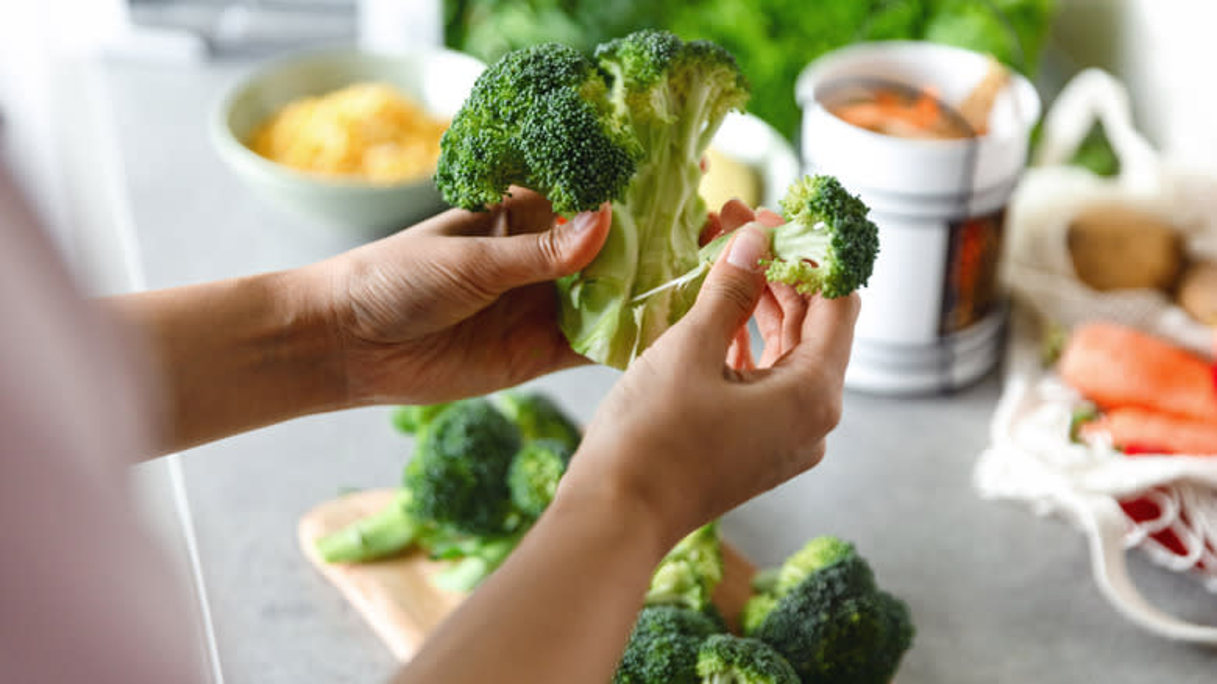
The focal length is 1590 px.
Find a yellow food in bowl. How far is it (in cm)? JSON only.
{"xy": [354, 135], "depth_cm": 99.8}
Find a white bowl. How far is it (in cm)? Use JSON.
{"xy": [326, 77], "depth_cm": 109.5}
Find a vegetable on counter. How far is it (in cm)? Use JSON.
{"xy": [467, 486], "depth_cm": 77.1}
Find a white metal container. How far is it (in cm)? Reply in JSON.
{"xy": [924, 213], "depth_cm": 84.2}
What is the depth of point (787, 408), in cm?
61.1
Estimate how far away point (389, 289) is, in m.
0.715
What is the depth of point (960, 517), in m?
0.831
